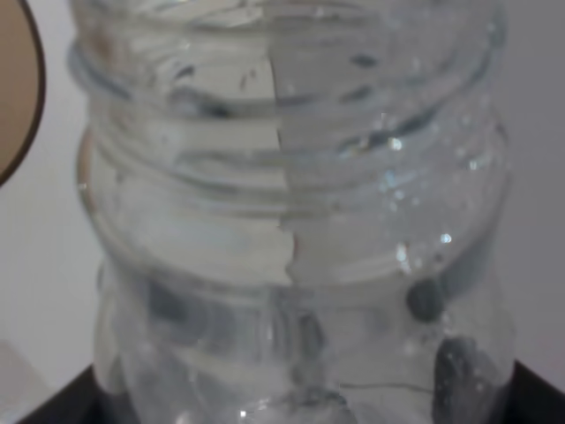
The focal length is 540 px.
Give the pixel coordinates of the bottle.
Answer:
(290,221)

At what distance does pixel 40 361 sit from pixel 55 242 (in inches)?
1.94

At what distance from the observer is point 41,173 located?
221 mm

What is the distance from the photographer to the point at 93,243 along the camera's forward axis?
0.243m

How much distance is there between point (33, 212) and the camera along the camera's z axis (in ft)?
0.717

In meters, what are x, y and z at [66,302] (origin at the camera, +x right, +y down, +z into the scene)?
(-0.094, 0.038, 0.234)

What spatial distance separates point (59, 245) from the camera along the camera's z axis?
22.9 centimetres

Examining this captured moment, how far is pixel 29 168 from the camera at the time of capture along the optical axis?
21.6 centimetres

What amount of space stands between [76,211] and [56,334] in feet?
0.173

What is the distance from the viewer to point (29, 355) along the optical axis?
220 millimetres

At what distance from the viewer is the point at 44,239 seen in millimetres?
223

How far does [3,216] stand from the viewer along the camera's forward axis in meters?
0.208

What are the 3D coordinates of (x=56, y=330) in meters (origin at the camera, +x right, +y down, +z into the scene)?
(-0.097, 0.050, 0.230)
